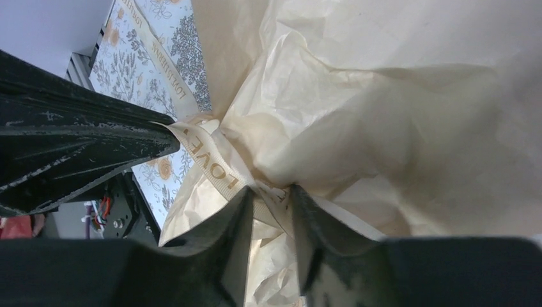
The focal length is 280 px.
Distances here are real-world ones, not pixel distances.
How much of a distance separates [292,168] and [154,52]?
32.5 cm

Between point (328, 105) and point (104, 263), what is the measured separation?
0.093 metres

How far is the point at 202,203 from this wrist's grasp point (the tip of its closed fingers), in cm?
4.5

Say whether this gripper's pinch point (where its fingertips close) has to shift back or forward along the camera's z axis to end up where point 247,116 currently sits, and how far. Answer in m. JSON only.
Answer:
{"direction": "back", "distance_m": 0.019}

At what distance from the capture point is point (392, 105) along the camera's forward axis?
0.107m

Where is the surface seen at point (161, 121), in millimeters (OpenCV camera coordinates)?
(-56, -18, 138)

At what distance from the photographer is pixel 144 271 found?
35mm

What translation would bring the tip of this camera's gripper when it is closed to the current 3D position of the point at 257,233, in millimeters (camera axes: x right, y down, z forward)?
(-8, 24, 4)

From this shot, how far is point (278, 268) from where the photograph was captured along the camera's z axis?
0.154 m

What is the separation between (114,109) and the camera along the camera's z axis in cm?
12.5

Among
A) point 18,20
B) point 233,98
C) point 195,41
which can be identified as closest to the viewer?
point 233,98

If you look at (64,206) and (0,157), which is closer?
(0,157)

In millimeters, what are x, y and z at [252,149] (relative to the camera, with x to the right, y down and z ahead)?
(-10, -4, 135)

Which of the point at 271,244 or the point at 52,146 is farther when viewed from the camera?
the point at 271,244

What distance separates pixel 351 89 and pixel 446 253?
0.082 meters

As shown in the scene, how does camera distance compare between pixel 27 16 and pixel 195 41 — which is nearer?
pixel 195 41

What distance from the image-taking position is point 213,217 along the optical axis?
9.8 centimetres

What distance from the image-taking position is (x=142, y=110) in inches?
5.27

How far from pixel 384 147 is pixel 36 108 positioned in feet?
0.465

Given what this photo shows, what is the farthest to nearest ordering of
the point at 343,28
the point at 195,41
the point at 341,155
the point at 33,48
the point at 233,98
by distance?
1. the point at 33,48
2. the point at 195,41
3. the point at 233,98
4. the point at 341,155
5. the point at 343,28

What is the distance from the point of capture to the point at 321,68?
0.350 ft

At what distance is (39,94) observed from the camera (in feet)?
0.358

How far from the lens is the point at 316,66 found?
0.107 metres

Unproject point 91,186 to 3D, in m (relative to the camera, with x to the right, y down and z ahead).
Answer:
(-0.094, 0.015, 0.142)

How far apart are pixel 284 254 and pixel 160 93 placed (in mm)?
286

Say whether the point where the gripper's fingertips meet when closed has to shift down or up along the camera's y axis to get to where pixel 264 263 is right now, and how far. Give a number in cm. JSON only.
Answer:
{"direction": "down", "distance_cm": 4.1}

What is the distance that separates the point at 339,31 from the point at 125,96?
0.401m
